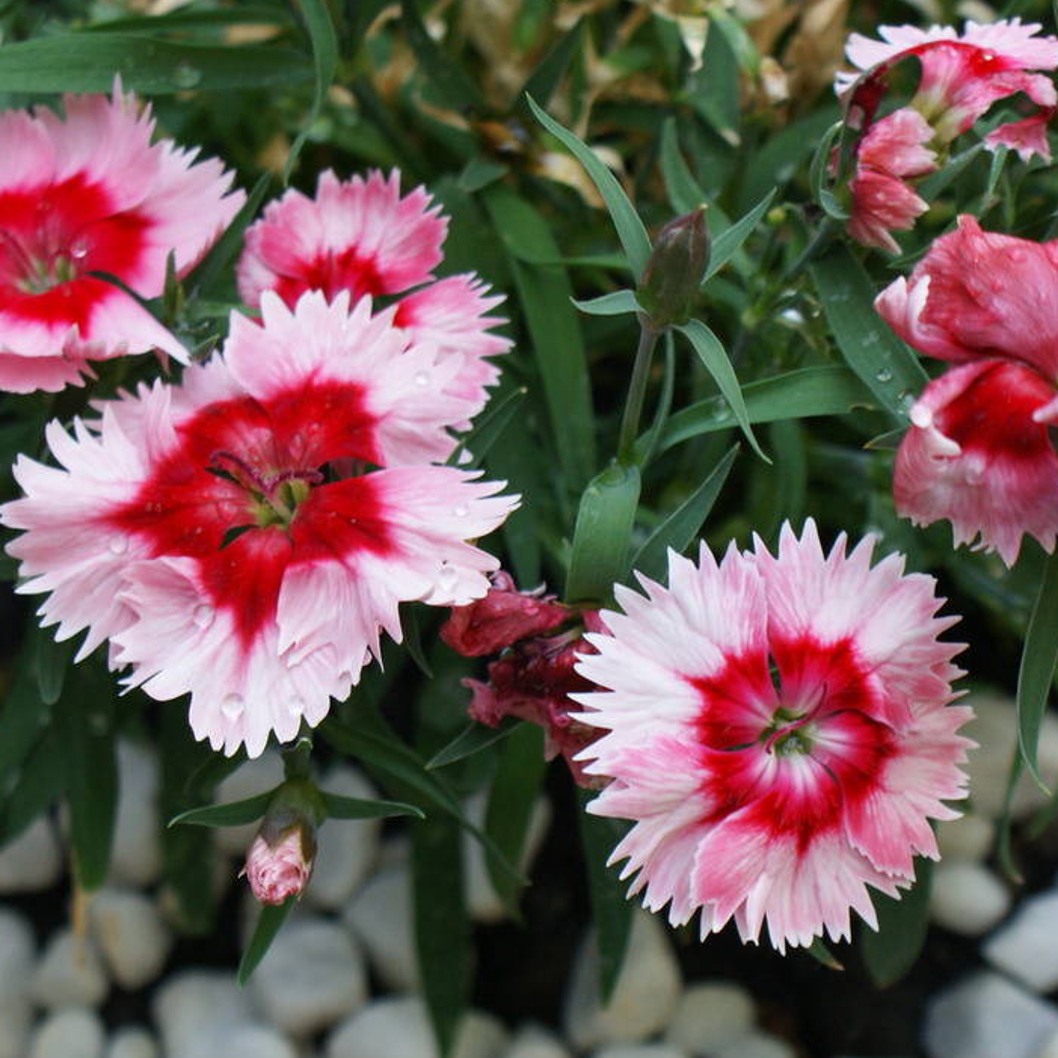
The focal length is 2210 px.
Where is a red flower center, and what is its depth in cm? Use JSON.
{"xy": [261, 495], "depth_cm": 17.4}
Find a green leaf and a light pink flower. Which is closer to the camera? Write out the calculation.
Green leaf: at (124, 61), depth ≈ 20.3 cm
Light pink flower: at (260, 519), depth ≈ 17.5 cm
Compare the depths: 17.5 < 20.3
Closer to the camera: light pink flower
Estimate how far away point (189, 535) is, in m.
0.17
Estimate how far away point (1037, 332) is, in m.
0.16
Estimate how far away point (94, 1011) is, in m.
0.28
